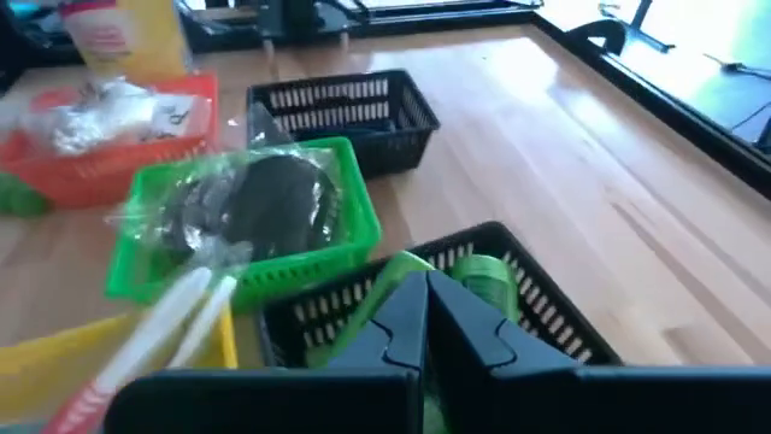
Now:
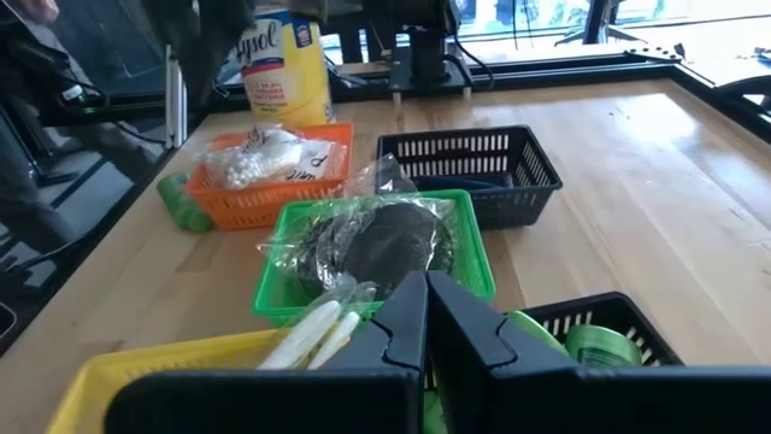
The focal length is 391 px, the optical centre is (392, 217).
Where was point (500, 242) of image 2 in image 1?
[386, 187]
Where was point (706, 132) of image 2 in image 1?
[562, 72]
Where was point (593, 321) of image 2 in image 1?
[474, 250]
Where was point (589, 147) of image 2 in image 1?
[465, 90]
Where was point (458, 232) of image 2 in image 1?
[341, 181]
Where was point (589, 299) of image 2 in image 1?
[470, 231]
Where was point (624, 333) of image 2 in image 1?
[501, 258]
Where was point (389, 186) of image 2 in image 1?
[262, 138]
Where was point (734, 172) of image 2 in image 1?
[585, 108]
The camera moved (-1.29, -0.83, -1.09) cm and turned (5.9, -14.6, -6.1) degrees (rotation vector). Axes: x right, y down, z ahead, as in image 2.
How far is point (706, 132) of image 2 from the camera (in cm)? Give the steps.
Match in image 1: (562, 72)
Lens distortion: small
Without the rotation = (562, 72) rotated by (-5.9, 14.6, 6.1) degrees = (705, 123)
Disparity in y = 123 - 132 = -9 px, too small to triangulate
Estimated depth ≈ 46.7 cm
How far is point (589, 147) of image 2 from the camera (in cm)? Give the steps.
Match in image 1: (465, 90)
Lens distortion: small
Without the rotation = (465, 90) rotated by (-5.9, 14.6, 6.1) degrees = (584, 139)
Disparity in y = 139 - 147 = -8 px, too small to triangulate
Estimated depth ≈ 46.1 cm
